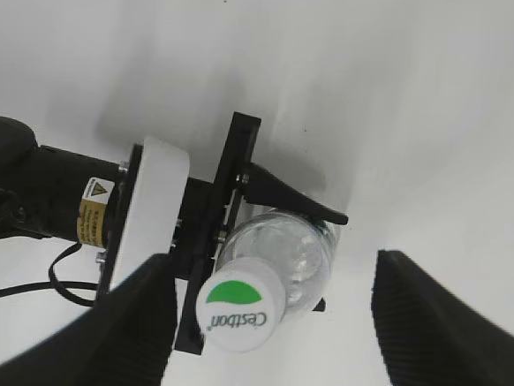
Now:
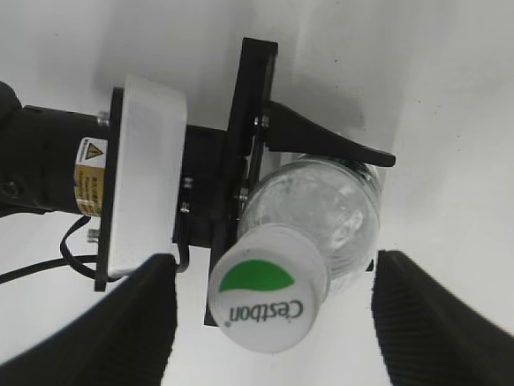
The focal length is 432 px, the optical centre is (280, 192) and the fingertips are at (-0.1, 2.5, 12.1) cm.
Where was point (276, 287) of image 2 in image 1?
[248, 302]
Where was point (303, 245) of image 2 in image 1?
[270, 273]
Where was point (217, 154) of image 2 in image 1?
[203, 201]
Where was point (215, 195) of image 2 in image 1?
[198, 235]
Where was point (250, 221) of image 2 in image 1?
[227, 257]
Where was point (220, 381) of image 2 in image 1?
out of view
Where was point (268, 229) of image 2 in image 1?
[243, 260]
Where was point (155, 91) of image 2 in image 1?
[168, 151]
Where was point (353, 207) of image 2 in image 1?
[311, 254]
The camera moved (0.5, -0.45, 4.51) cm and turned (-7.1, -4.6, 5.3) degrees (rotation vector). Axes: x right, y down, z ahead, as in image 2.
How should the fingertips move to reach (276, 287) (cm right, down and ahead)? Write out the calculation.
Match in image 1: (248, 302)
Lens distortion: small
Without the rotation = (248, 302) rotated by (7.1, 4.6, -5.3) degrees = (291, 247)
Parallax in y = 247 - 287 = -40 px
Pixels from centre = 247 - 192 = 55 px
Depth = (focal length * move down - pixels from centre * move ahead) / parallax = (432 * (-0.45) - 55 * 4.51) / (-40) = (-194.4 - 248.05) / (-40) = -442.45 / (-40) = 11.1 cm
Right of the camera = (x - centre x) * depth / focal length = (276 - 280) * 11.1 / 432 = -0.1 cm
Down from the camera = (y - centre y) * depth / focal length = (287 - 192) * 11.1 / 432 = 2.4 cm
Offset = (right, down, depth) - fingertips = (-0.1, 2.4, 11.1) - (-0.1, 2.5, 12.1) = (0.0, -0.1, -1.0) cm
Is that point where the fingertips would close? yes
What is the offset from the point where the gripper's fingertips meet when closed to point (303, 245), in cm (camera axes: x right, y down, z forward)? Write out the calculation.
Match in image 1: (270, 273)
Lens distortion: small
Without the rotation = (270, 273) rotated by (7.1, 4.6, -5.3) degrees = (310, 218)
Parallax in y = 218 - 245 = -27 px
Pixels from centre = 218 - 192 = 26 px
Depth = (focal length * move down - pixels from centre * move ahead) / parallax = (432 * (-0.45) - 26 * 4.51) / (-27) = (-194.4 - 117.26) / (-27) = -311.66 / (-27) = 11.5 cm
Right of the camera = (x - centre x) * depth / focal length = (303 - 280) * 11.5 / 432 = 0.6 cm
Down from the camera = (y - centre y) * depth / focal length = (245 - 192) * 11.5 / 432 = 1.4 cm
Offset = (right, down, depth) - fingertips = (0.6, 1.4, 11.5) - (-0.1, 2.5, 12.1) = (0.7, -1.1, -0.6) cm
Is that point where the fingertips would close? maybe
